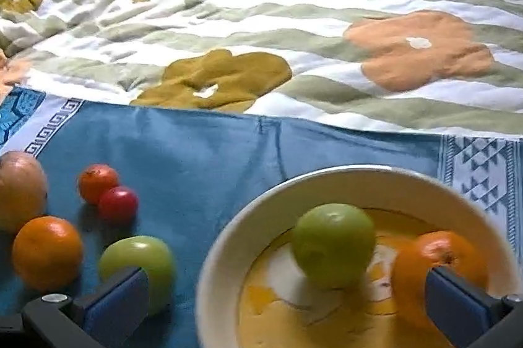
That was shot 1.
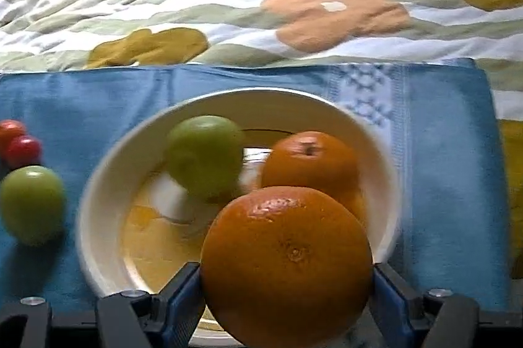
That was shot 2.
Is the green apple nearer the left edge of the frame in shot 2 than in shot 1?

yes

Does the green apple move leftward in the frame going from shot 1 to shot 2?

yes

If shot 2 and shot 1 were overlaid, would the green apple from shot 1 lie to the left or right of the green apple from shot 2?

right

